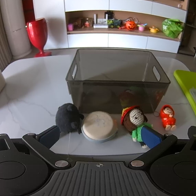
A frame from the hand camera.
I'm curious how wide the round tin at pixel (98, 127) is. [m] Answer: 0.098
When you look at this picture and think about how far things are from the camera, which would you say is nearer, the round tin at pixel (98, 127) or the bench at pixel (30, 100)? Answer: round tin
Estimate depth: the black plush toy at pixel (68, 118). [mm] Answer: 351
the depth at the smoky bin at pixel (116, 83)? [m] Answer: 0.347
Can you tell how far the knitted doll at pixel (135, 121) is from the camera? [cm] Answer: 34.9
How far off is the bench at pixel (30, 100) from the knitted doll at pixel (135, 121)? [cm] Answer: 43.1
